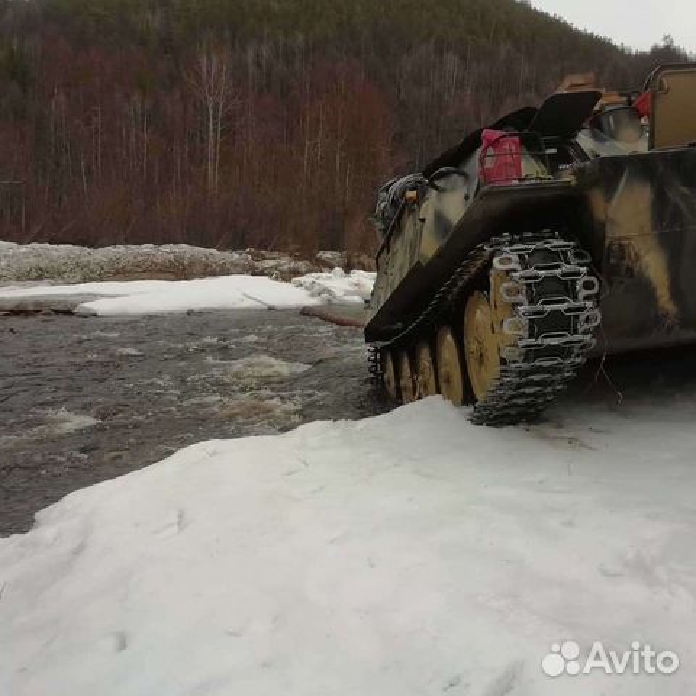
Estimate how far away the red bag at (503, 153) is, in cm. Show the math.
Edge pixels: (501, 131), (501, 184)
Actual span ≈ 31.3 cm
Apparent span = 184 − 131 = 53 px
Focal length ≈ 840 px
Depth = focal length × actual span / apparent span = 840 × 31.3 / 53 = 496.1 cm
